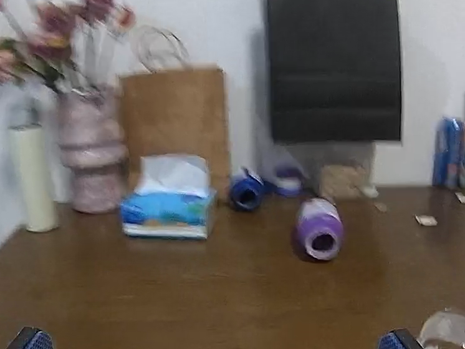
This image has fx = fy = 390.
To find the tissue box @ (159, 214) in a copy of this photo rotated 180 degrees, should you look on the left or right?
Right.

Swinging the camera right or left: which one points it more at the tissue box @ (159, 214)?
Left.

